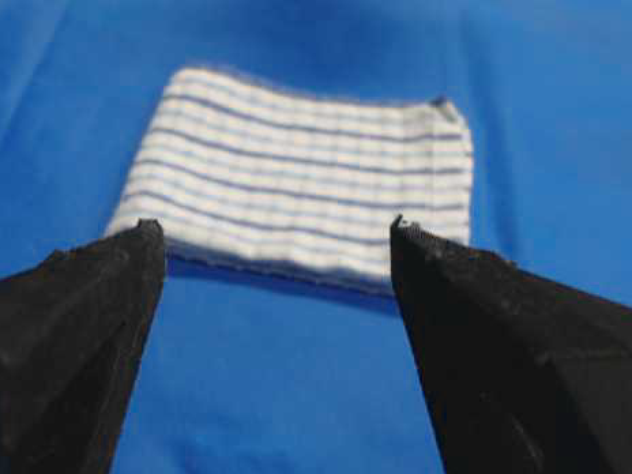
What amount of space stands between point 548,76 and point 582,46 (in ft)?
0.15

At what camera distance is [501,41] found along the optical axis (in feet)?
1.94

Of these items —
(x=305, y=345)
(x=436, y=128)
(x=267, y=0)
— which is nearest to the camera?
(x=305, y=345)

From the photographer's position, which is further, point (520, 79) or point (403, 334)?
point (520, 79)

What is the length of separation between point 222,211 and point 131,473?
0.14 m

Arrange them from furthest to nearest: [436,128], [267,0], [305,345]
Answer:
[267,0]
[436,128]
[305,345]

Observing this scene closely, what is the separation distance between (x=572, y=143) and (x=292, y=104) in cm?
16.8

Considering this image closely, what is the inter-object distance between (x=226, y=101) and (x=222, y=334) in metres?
0.15

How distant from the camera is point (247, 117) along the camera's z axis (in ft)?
1.62

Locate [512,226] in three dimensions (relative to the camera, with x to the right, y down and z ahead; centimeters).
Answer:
(10.5, -0.6, 47.2)

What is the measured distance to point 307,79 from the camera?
0.55 m

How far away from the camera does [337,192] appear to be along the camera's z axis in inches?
18.28

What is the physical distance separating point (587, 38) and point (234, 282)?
326mm

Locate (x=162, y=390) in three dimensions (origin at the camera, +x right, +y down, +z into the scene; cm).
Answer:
(-6.8, 6.8, 38.5)

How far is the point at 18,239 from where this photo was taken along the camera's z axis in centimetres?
43.6

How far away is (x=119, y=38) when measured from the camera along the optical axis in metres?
0.56

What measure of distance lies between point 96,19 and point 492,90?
26.7cm

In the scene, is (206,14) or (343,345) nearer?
(343,345)

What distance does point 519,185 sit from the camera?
1.623ft

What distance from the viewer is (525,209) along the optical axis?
1.583ft

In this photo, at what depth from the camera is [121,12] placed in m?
0.58

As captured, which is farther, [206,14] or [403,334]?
[206,14]

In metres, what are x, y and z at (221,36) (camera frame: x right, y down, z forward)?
(-0.063, -0.134, 0.574)
